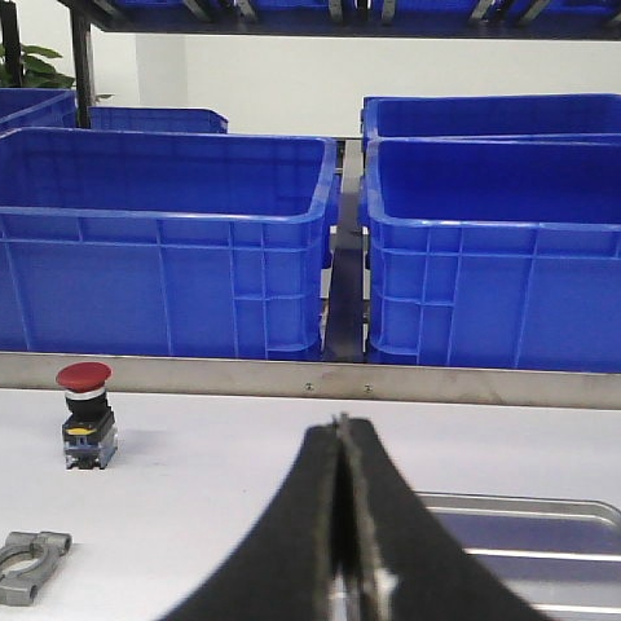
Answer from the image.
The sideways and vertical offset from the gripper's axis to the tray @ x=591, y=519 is 173mm right and 223mm down.
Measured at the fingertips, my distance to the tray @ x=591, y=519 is 382mm.
